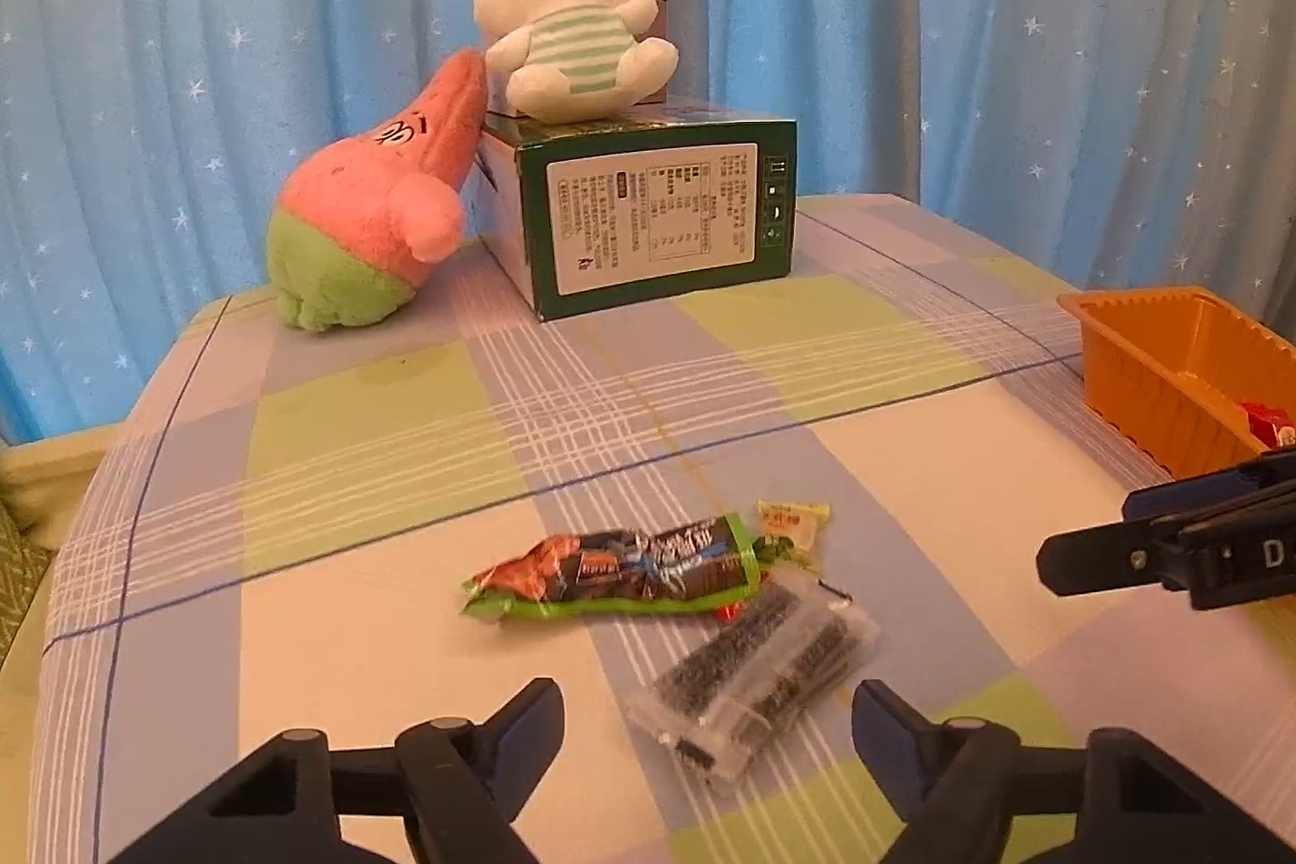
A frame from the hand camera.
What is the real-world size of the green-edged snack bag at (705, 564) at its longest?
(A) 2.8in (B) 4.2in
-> (B) 4.2in
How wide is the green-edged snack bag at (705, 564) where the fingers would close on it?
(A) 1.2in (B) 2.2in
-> (A) 1.2in
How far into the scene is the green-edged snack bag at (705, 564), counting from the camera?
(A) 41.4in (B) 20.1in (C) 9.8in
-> (C) 9.8in
